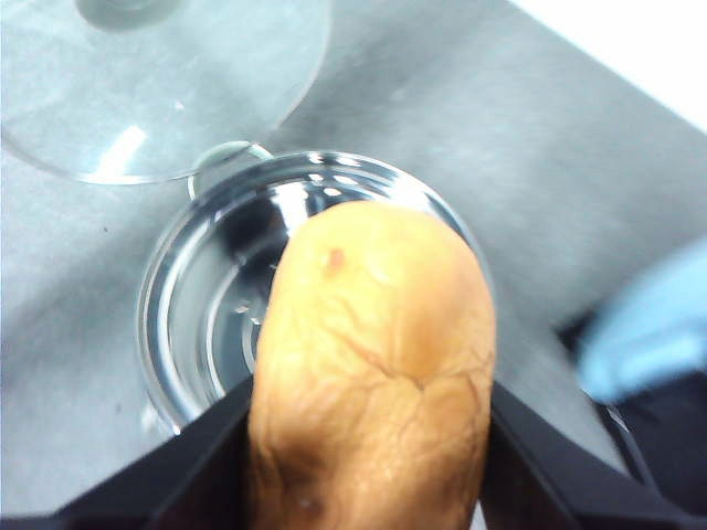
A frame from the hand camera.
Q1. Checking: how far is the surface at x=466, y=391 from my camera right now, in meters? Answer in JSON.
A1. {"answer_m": 0.084}

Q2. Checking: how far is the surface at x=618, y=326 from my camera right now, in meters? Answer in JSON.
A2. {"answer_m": 0.373}

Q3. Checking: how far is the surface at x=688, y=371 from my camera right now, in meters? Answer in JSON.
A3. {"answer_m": 0.439}

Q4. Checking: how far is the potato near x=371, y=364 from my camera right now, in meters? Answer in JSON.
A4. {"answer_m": 0.079}

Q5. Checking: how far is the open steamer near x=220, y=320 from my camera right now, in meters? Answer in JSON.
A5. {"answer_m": 0.395}

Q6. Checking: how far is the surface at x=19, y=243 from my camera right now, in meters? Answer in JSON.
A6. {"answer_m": 0.492}

